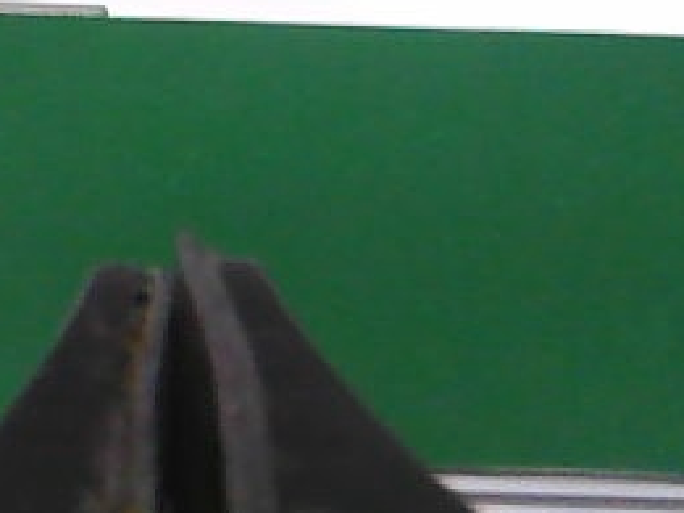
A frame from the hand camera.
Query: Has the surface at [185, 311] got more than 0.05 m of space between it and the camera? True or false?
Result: True
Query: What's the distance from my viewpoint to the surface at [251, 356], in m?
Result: Its depth is about 0.101 m.
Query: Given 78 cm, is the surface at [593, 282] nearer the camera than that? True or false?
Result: True
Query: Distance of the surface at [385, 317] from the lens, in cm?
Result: Roughly 34.2 cm.
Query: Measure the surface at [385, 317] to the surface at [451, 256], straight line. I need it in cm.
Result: My estimate is 2.8 cm.
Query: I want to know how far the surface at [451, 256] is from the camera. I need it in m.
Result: Close to 0.356 m.
